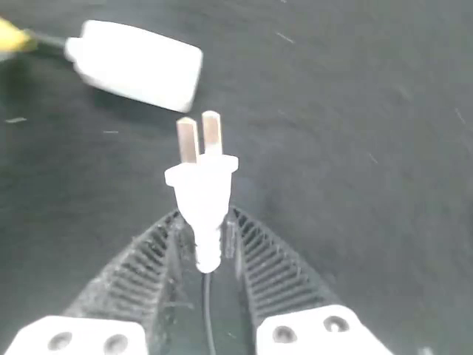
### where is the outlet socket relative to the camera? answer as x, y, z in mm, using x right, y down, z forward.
[-45, -52, 158]

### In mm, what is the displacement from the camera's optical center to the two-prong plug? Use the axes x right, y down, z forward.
[-10, 3, 111]

